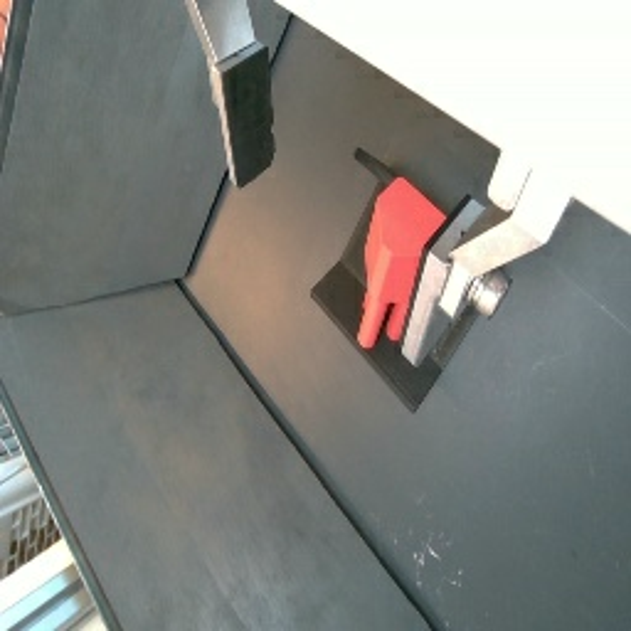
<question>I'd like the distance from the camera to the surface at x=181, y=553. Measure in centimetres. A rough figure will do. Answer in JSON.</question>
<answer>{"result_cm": 36}</answer>
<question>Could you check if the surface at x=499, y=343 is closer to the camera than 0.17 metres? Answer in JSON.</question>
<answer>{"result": false}</answer>
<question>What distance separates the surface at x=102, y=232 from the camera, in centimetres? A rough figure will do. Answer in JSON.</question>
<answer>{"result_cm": 43}</answer>
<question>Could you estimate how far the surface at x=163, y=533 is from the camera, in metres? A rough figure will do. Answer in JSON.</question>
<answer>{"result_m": 0.37}</answer>
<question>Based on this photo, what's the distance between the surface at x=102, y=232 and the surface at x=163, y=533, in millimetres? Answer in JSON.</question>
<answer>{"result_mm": 256}</answer>
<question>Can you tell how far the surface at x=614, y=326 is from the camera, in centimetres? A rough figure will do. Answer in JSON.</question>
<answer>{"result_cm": 27}</answer>
